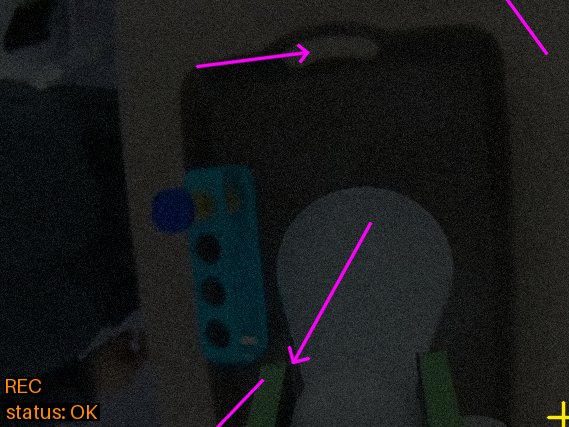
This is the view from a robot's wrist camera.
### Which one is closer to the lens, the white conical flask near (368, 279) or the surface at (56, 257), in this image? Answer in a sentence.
In the comparison between the white conical flask near (368, 279) and the surface at (56, 257), the closer to the camera is the white conical flask near (368, 279).

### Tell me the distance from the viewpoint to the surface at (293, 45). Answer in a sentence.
The z-distance from the camera to the surface at (293, 45) is 44.4 cm.

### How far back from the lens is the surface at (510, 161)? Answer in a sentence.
The estimated depth of the surface at (510, 161) from the camera is 38.6 cm.

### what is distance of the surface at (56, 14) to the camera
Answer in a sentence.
The distance from the camera to the surface at (56, 14) is 153.9 cm.

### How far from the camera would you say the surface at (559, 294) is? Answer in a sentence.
From the look of it, the surface at (559, 294) is 41.0 cm from the camera.

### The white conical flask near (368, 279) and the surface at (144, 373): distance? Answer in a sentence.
distance from the white conical flask near (368, 279) to the surface at (144, 373) is roughly 174.0 cm

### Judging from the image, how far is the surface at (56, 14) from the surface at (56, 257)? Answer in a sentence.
The distance separating the surface at (56, 14) and the surface at (56, 257) is roughly 128.0 cm.

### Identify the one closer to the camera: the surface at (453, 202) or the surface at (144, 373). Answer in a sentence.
In the depth comparison of the surface at (453, 202) and the surface at (144, 373), the closer one is the surface at (453, 202).

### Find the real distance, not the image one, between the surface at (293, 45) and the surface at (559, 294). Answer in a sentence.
From the surface at (293, 45) to the surface at (559, 294) it is 30.6 cm.

